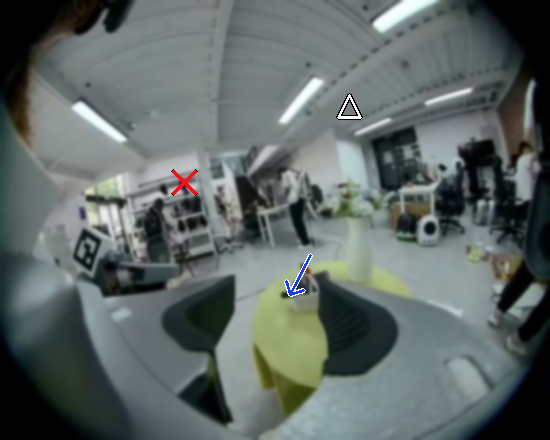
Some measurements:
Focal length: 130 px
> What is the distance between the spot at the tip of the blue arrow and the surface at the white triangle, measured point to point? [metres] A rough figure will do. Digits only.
4.0
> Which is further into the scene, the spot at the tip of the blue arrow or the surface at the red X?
surface at the red X
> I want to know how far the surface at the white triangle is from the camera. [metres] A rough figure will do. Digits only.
2.3
